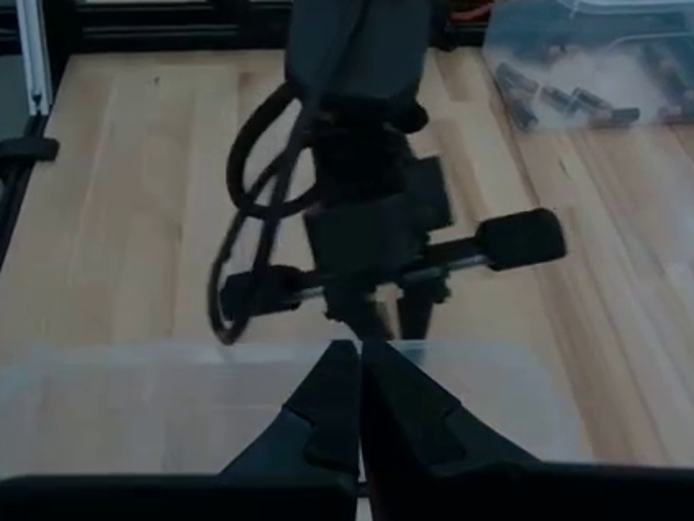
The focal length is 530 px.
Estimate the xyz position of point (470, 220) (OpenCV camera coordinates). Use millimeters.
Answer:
(110, -36, 497)

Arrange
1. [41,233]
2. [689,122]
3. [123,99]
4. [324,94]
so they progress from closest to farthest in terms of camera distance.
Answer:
[324,94]
[41,233]
[123,99]
[689,122]

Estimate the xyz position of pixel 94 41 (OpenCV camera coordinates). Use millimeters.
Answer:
(-292, -252, 589)

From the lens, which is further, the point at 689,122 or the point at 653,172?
the point at 689,122

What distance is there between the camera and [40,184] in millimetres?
474

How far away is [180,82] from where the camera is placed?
0.577 meters

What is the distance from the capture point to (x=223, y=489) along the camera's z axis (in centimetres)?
3.4

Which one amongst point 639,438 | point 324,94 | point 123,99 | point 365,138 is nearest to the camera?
point 324,94

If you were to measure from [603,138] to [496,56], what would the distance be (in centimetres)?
14.8

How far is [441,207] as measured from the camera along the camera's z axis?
0.836 feet

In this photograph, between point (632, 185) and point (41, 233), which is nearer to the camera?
point (41, 233)

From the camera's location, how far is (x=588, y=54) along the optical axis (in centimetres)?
50.4

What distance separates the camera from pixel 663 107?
0.582m

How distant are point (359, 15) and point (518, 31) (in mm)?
392

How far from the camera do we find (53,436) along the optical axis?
1.078ft

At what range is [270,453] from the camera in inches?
2.42

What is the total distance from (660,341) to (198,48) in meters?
0.551

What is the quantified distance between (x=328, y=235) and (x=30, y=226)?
335mm

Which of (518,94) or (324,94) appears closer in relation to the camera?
(324,94)

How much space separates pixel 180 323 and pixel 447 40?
0.464m

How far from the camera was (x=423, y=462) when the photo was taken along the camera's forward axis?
62 millimetres

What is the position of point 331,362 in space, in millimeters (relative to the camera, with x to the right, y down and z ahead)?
(-3, 18, 92)

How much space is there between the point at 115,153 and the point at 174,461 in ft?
1.035
